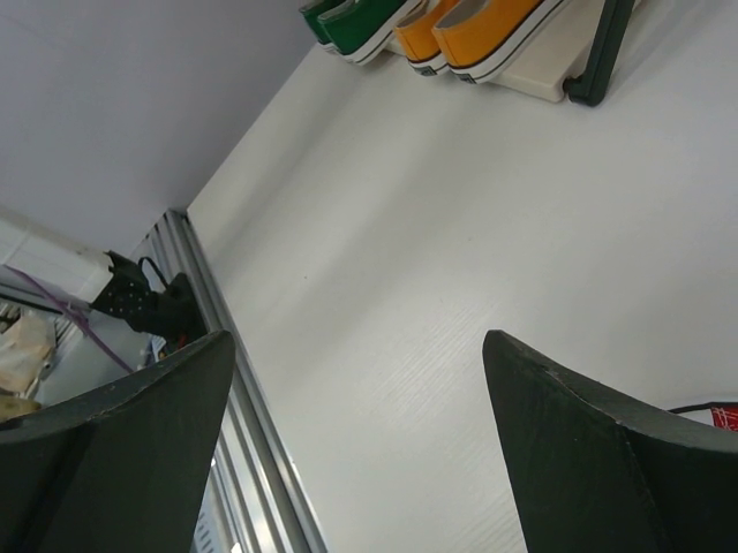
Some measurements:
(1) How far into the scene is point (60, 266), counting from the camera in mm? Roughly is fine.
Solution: 543
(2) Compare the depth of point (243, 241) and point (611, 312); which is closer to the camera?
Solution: point (611, 312)
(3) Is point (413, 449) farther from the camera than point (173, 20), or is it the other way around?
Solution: point (173, 20)
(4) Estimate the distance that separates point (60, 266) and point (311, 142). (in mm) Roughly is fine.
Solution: 374
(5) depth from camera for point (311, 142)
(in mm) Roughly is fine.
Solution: 684
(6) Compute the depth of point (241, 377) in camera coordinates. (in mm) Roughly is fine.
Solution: 588
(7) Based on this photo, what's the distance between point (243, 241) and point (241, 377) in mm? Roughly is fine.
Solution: 219
